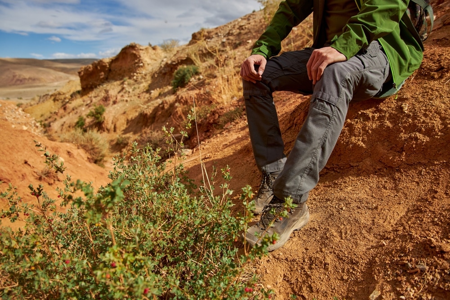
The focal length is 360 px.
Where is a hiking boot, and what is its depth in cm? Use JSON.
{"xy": [278, 223], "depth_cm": 150.1}
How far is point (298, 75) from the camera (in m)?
1.73
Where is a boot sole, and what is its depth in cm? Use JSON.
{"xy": [285, 236], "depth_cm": 149.9}
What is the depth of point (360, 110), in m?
1.81
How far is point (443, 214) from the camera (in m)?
1.36
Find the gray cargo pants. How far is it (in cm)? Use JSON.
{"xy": [318, 115], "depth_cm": 139.1}
